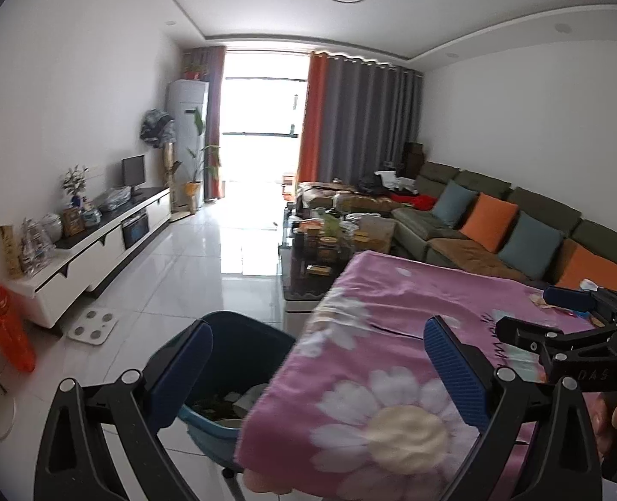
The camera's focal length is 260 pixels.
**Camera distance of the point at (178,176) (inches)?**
119.1 in

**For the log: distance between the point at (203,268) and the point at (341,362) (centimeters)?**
187.9 cm

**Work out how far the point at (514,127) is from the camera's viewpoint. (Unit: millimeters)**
1753 mm

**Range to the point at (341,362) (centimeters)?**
29.2 cm

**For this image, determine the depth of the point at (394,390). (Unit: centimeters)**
25.3 cm

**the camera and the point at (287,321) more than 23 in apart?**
yes

